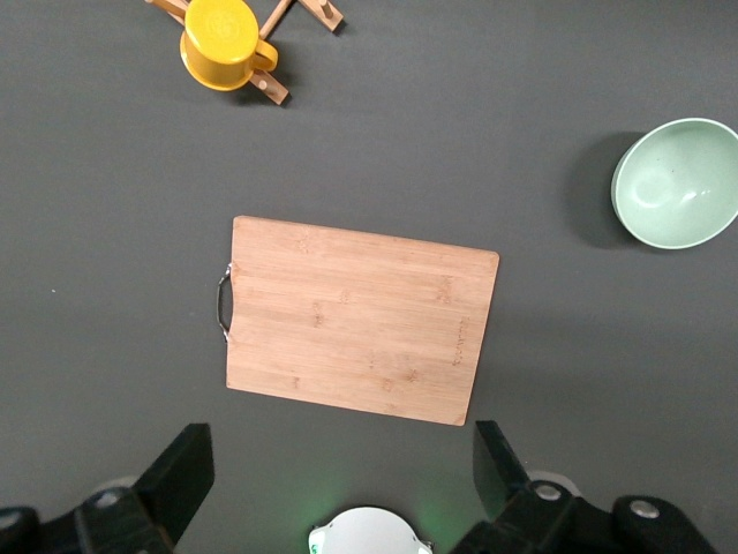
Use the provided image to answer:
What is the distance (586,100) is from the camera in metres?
0.502

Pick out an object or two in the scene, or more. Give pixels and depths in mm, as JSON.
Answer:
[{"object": "cutting board", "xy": [360, 335], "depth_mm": 579}, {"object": "green bowl", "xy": [677, 184], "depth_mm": 506}]

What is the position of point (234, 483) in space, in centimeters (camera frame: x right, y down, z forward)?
(-20.8, 30.3, 67.0)

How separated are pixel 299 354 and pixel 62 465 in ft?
1.441

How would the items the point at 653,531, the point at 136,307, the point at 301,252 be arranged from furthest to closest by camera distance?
the point at 136,307 > the point at 301,252 > the point at 653,531

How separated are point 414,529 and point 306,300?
386 millimetres

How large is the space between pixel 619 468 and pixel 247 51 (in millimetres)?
690

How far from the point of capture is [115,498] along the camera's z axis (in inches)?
4.23

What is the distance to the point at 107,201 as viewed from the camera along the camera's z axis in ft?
1.894

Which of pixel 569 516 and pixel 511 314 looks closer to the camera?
pixel 569 516

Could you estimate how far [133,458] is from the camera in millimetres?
675

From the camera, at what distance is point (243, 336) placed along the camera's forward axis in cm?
59.4

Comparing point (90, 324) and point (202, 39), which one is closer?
point (202, 39)

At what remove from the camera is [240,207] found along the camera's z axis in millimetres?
565

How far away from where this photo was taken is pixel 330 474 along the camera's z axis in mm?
651

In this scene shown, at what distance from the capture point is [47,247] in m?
0.601

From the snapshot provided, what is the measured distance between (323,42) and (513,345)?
0.436 m

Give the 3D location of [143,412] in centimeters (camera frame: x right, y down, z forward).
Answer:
(-33.7, 19.2, 65.3)
